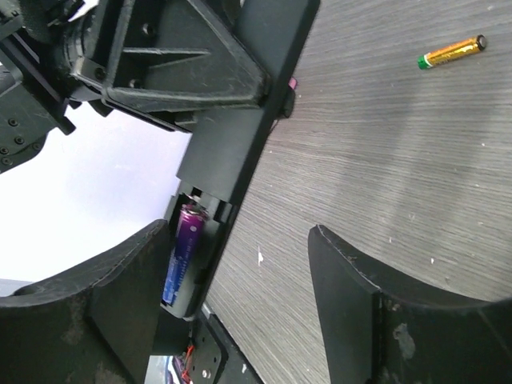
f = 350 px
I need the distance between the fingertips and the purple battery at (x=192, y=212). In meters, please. Looks like 0.021 m.
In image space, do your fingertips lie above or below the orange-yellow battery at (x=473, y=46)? In the frame, the fingertips are below the orange-yellow battery at (x=473, y=46).
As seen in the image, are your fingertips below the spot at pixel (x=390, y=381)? No.
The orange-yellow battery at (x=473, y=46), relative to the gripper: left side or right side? The answer is right.
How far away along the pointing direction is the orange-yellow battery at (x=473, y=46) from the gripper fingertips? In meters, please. Roughly 0.134 m ahead of the tips.
